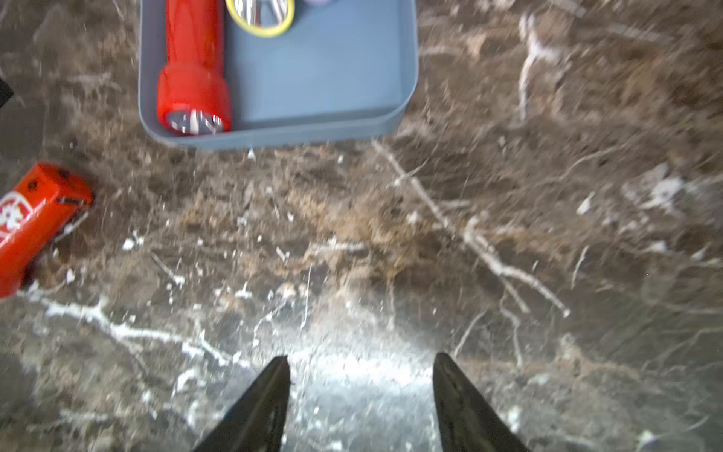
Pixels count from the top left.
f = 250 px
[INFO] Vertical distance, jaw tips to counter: 91 millimeters.
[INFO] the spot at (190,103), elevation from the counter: 44 millimeters.
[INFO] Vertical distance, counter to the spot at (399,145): 0 millimeters.
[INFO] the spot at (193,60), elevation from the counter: 38 millimeters.
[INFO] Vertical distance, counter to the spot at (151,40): 37 millimeters.
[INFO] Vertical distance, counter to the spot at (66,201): 19 millimeters.
